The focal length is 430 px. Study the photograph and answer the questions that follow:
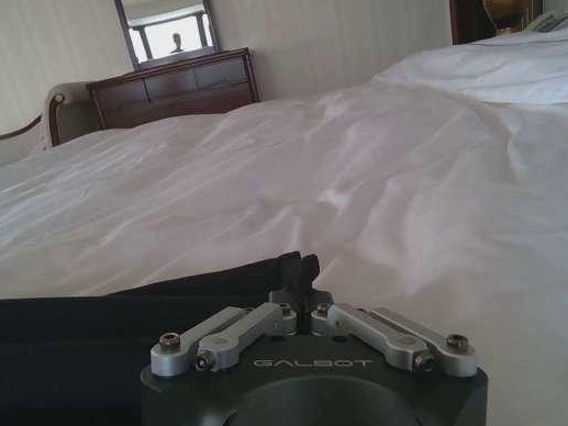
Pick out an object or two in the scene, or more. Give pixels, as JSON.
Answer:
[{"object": "black cloth", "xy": [63, 333]}]

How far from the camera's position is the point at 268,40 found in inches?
130.67

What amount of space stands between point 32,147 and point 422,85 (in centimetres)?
327.3

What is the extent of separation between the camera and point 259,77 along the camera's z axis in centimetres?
340.9

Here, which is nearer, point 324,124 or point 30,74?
point 324,124

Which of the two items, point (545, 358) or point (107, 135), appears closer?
point (545, 358)

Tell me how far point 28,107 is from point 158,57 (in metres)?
1.172

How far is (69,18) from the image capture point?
3.217 m

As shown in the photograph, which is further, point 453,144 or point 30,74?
point 30,74

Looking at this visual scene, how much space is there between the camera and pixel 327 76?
134.62 inches

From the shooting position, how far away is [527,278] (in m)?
0.232

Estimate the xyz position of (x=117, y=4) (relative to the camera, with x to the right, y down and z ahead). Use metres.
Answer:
(-1.250, -1.561, 3.140)

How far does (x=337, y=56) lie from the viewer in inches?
132.80

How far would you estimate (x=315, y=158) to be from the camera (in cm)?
58.1

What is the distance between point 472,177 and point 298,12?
327.4 cm

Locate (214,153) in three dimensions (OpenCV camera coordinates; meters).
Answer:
(-0.118, -0.102, 0.731)

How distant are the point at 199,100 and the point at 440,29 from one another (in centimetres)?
195.1

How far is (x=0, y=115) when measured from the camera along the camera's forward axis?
3450 mm
